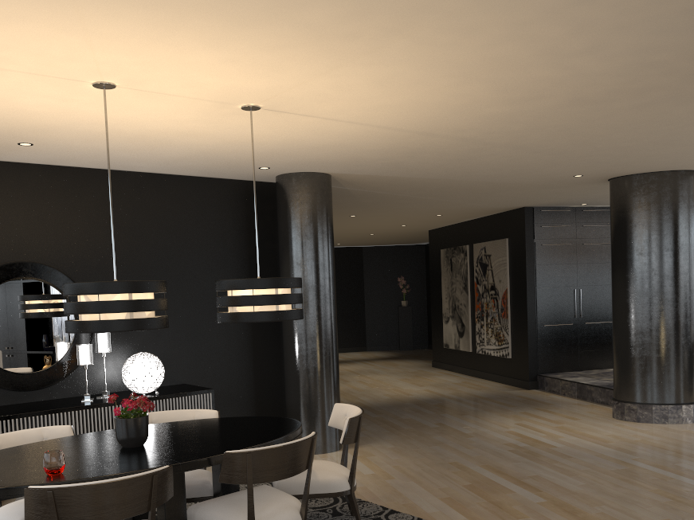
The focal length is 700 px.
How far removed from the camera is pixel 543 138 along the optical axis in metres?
5.69

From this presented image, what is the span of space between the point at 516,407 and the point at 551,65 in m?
5.95

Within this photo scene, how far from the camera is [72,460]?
3543mm

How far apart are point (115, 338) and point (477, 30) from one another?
434 centimetres

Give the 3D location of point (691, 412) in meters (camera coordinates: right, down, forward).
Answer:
(3.75, 1.66, 7.46)

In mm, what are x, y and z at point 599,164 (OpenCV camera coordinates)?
(2495, -938, 7023)

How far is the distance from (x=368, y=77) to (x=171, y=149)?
2.24 metres

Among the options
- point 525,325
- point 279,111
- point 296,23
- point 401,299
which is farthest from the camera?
point 401,299

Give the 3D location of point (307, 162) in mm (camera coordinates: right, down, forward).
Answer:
(-353, -857, 6386)

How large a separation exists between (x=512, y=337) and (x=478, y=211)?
2023mm

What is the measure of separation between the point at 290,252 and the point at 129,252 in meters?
1.48

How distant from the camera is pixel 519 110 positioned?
188 inches

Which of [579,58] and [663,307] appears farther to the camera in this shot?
[663,307]

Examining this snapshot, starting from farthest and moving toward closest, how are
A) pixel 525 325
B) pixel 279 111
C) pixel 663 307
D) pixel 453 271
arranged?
pixel 453 271, pixel 525 325, pixel 663 307, pixel 279 111

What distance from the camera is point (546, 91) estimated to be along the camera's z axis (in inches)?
170

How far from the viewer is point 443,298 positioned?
13.3 m

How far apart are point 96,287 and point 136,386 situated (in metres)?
2.46

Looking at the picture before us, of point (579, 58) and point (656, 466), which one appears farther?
point (656, 466)

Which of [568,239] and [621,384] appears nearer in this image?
[621,384]

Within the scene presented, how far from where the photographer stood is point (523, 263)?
10.5m

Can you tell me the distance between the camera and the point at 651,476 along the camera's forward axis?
5.46 m

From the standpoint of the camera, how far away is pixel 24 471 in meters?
3.36

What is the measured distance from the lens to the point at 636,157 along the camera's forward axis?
22.0 ft
